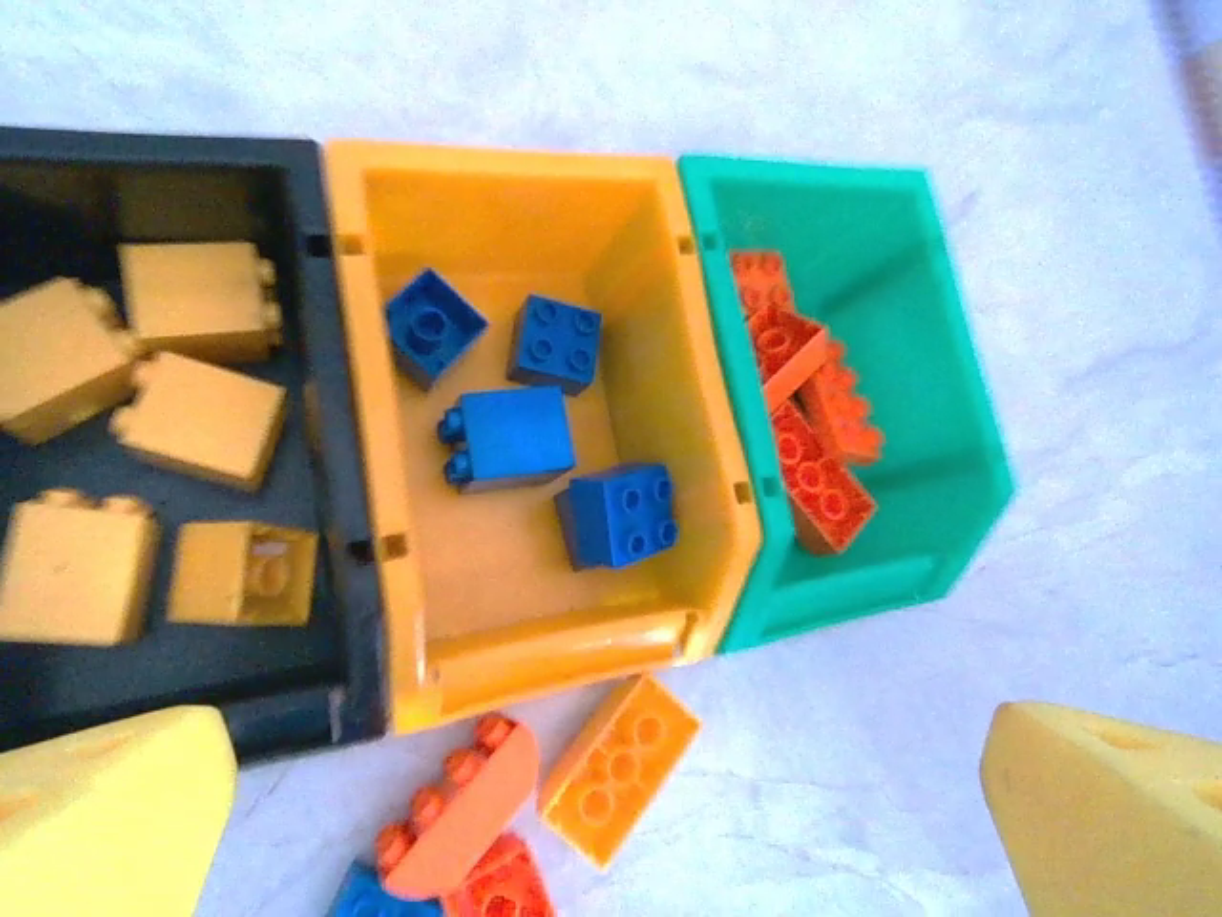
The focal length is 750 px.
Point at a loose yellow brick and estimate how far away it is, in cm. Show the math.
Location: (621, 765)
Edge pixels: (566, 837), (668, 689)
Apparent size = sqrt((668 - 566)^2 + (837 - 689)^2) = 180 px
Actual size: about 6.3 cm
Depth = focal length * actual size / apparent size = 750 * 6.3 / 180 = 26.2 cm
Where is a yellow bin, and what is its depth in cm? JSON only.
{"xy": [516, 660], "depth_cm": 24.3}
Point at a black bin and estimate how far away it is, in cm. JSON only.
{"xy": [354, 574], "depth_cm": 19.9}
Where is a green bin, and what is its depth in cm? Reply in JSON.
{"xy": [898, 554], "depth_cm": 33.7}
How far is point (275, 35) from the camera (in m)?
0.304
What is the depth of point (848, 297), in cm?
35.0
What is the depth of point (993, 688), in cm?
36.9
